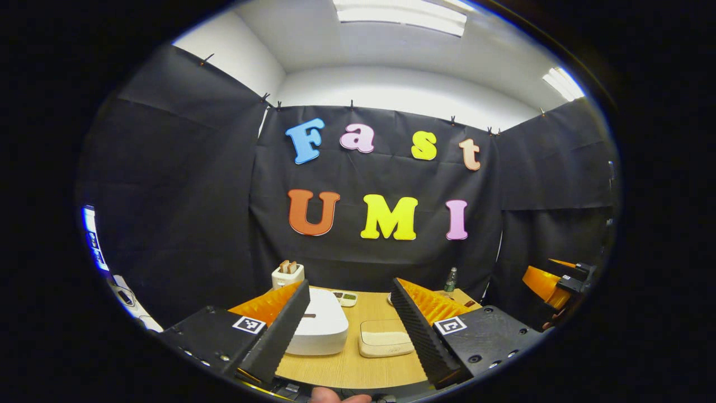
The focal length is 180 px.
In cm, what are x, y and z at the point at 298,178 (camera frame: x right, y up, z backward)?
(-36.3, 17.6, -104.6)

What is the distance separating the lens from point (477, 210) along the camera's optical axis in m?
0.982

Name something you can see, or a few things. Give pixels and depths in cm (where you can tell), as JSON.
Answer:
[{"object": "white rice cooker", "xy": [319, 327], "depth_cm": 35.6}, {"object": "small bottle", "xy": [451, 280], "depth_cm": 75.6}, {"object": "white toaster", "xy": [286, 279], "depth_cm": 67.7}, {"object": "light wooden bench", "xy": [358, 366]}]

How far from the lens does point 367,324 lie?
0.564 metres

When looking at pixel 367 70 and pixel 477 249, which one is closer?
pixel 477 249

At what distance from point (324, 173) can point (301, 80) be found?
1284 mm

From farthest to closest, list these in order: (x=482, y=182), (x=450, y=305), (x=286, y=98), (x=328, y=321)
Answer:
(x=286, y=98)
(x=482, y=182)
(x=328, y=321)
(x=450, y=305)

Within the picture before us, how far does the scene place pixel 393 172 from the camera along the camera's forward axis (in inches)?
42.28

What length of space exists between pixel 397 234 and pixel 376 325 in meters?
0.617

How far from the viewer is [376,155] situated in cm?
107.3

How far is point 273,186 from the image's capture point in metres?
1.017

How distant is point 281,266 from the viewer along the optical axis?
29.44 inches

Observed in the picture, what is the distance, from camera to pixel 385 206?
1059mm

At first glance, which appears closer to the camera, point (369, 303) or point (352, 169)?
point (369, 303)

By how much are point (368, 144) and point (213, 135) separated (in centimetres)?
92.7

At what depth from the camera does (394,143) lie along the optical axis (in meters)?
1.078

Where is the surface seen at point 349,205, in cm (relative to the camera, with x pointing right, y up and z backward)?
(-4.8, -1.1, -105.4)

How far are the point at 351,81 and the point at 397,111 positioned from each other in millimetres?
715
